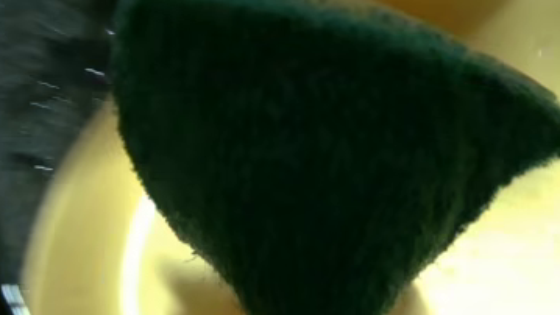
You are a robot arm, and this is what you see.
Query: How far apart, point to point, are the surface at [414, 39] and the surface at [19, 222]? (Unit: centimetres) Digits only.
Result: 9.0
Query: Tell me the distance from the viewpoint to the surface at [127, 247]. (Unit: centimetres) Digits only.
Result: 11.2
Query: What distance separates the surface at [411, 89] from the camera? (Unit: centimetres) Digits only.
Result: 7.1
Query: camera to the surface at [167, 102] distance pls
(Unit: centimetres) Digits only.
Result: 7.5
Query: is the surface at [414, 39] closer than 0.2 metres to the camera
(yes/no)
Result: Yes
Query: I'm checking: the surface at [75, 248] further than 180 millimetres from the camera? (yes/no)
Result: No
